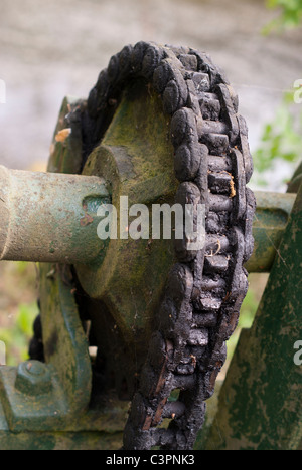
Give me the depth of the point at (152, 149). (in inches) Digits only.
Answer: 37.2
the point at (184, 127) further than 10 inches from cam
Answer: yes
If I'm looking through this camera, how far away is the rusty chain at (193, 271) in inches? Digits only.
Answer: 32.5
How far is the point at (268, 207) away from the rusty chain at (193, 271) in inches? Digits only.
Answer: 9.3
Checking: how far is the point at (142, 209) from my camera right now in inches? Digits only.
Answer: 35.8
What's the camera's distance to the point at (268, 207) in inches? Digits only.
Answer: 40.7
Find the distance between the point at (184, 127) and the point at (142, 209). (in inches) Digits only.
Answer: 4.3
